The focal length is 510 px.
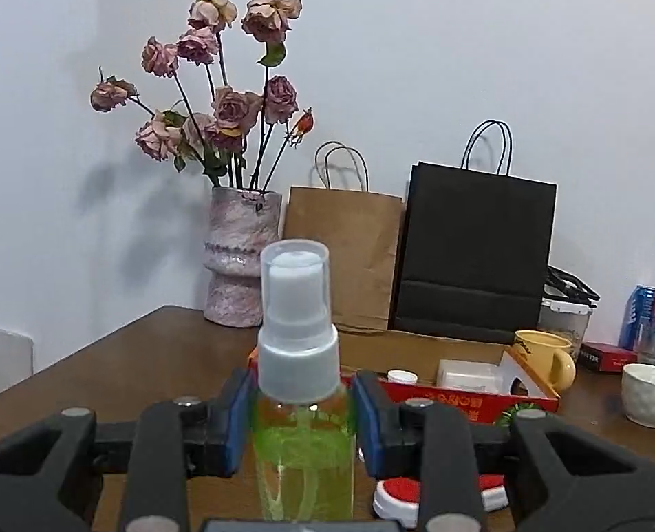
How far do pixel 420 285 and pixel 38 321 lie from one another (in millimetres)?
843

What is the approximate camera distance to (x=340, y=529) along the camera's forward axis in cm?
6.2

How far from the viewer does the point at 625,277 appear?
93.9 centimetres

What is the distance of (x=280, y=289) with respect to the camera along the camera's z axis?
12.2 cm

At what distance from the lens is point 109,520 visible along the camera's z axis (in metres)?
0.310

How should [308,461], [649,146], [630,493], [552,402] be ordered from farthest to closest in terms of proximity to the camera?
1. [649,146]
2. [552,402]
3. [308,461]
4. [630,493]

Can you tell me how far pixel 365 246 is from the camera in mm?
903

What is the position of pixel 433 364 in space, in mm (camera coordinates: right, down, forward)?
(153, 141, 720)

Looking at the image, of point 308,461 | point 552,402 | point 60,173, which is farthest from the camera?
point 60,173

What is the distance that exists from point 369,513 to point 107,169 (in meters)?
0.883

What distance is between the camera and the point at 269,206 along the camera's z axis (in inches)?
34.52

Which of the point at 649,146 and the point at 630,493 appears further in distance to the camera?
the point at 649,146

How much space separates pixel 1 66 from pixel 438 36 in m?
0.999

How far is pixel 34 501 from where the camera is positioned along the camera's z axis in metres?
0.059

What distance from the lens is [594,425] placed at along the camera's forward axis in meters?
0.607

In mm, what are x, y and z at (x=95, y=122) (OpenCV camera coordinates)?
(-488, -302, 983)

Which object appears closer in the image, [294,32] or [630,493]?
[630,493]

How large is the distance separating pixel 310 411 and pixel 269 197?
0.763 metres

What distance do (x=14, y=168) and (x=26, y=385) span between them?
733 mm

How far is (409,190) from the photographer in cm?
87.5

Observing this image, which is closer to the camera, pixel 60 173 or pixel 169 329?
pixel 169 329

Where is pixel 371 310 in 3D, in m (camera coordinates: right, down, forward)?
(0.077, 0.076, 0.892)

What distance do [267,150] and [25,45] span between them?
0.660 m
